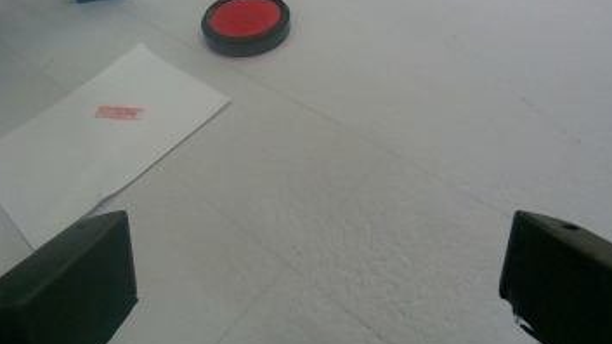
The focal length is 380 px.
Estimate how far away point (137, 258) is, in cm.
19.9
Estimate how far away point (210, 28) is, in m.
0.29
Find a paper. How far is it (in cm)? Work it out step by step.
Location: (66, 160)
Edges: (1, 204), (187, 75)
Size in the image = sqrt((187 - 1)^2 + (204 - 75)^2) = 226 px
True size ≈ 14.7 cm
Distance from the camera = focal length * true size / size in the image = 380 * 14.7 / 226 = 24.7 cm
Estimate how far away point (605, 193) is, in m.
0.20
